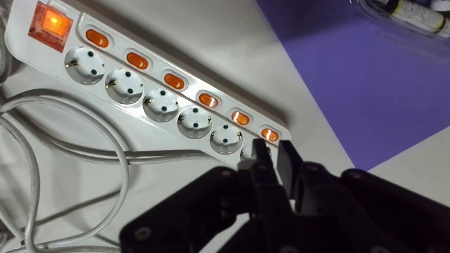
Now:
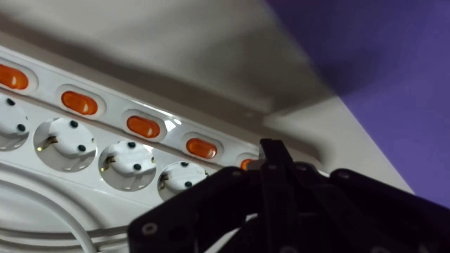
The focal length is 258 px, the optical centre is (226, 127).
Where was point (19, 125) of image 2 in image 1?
[92, 70]
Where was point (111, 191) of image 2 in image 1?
[148, 119]
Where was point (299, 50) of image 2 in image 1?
[279, 45]
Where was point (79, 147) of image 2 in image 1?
[128, 89]
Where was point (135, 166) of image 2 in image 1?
[162, 107]
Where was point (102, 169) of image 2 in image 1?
[144, 105]
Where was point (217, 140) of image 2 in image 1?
[219, 97]
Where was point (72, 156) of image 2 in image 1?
[124, 95]
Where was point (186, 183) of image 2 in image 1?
[194, 124]
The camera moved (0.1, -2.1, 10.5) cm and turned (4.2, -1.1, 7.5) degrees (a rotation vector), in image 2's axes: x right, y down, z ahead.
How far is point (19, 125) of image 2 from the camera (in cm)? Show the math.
Match in image 1: (92, 70)
Lens distortion: small
With the camera's turn undone = (92, 70) rotated by (-4.2, 1.1, -7.5) degrees = (95, 107)
Parallax in x = 95 − 19 = 76 px
Pixels from centre = 95 − 226 = -131 px
Depth = (focal length × move right − pixels from centre × move ahead) / parallax = (258 × 0.1 − (-131) × 10.5) / 76 = (25.8 − (-1375.5)) / 76 = 1401.3 / 76 = 18.4 cm
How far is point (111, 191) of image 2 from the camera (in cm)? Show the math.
Match in image 1: (148, 119)
Lens distortion: small
With the camera's turn undone = (148, 119) rotated by (-4.2, 1.1, -7.5) degrees = (154, 148)
Parallax in x = 154 − 111 = 43 px
Pixels from centre = 154 − 226 = -72 px
Depth = (focal length × move right − pixels from centre × move ahead) / parallax = (258 × 0.1 − (-72) × 10.5) / 43 = (25.8 − (-756)) / 43 = 781.8 / 43 = 18.2 cm
